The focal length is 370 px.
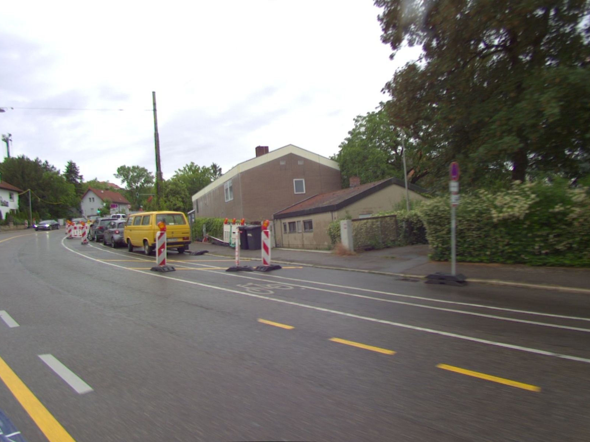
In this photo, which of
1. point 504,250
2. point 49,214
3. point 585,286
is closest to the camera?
point 585,286

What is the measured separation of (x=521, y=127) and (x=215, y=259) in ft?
37.5

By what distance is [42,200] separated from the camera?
223 ft

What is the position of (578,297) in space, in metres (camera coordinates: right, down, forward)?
(5.29, 1.40, 7.21)

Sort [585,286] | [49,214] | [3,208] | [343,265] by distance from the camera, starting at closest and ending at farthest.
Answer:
[585,286] < [343,265] < [3,208] < [49,214]

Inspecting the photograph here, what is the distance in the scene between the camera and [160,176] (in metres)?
25.4

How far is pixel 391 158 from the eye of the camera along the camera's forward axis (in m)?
39.9

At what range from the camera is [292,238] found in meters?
32.3

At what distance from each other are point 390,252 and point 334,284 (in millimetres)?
6149

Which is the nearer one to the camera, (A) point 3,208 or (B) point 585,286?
(B) point 585,286

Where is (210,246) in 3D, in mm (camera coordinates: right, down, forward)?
(-4493, 1328, 19310)

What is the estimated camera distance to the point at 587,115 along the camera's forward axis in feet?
31.3

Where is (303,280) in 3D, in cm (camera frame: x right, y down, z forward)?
(21, 157, 1011)

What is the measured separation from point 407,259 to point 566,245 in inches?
173

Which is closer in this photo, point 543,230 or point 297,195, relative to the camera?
point 543,230

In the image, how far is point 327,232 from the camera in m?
26.8

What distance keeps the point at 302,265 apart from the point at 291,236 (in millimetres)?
20498

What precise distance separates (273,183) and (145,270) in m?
24.5

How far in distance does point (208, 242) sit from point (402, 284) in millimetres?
12939

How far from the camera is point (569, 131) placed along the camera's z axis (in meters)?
9.98

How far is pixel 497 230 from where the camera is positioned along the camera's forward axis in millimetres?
9900

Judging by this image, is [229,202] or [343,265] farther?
[229,202]

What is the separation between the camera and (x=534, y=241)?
9.42 metres
